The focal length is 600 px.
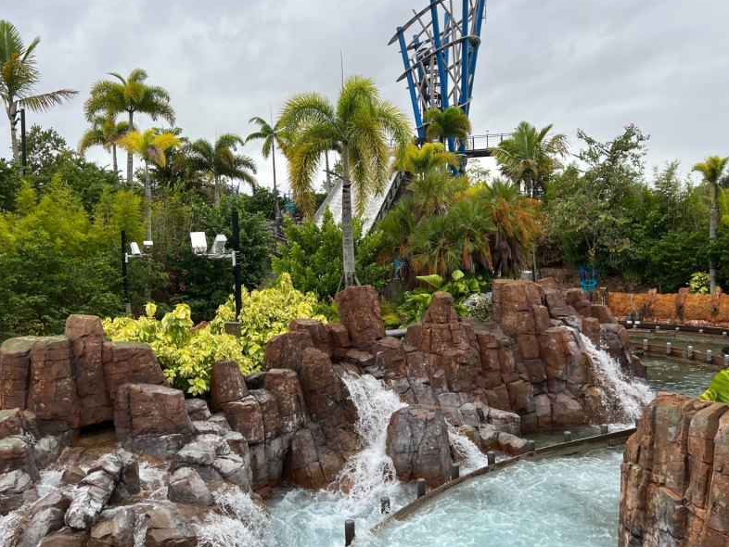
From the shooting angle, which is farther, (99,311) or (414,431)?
(99,311)

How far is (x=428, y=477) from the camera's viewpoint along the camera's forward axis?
10536 mm

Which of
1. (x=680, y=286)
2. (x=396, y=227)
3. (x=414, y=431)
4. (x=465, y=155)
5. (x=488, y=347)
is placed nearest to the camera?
(x=414, y=431)

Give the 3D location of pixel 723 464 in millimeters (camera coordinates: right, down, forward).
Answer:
(2920, 1554, 4726)

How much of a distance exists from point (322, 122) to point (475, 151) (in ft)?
93.7

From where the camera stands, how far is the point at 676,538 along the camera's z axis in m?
5.20

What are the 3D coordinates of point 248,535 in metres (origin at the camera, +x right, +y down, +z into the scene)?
(-1.50, 3.39, 7.74)

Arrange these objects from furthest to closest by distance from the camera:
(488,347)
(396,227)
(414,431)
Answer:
(396,227) > (488,347) > (414,431)

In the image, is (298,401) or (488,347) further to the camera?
(488,347)

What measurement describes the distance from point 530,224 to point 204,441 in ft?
49.2

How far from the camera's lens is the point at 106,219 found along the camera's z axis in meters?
20.9

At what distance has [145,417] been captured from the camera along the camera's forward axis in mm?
8858

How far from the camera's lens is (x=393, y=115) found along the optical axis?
17.0 m

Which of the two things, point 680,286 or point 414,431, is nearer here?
point 414,431

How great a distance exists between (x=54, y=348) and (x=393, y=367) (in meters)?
6.84

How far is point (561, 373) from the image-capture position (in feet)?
49.5

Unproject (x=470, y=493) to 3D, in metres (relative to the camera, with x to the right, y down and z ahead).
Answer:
(1.79, 3.70, 9.93)

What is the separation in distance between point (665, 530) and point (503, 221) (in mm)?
15077

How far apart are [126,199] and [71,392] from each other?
12784 mm

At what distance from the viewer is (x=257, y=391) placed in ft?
35.1

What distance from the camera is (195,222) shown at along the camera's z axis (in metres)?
23.8

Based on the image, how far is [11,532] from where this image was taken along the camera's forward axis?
263 inches

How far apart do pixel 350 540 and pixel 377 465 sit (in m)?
2.54
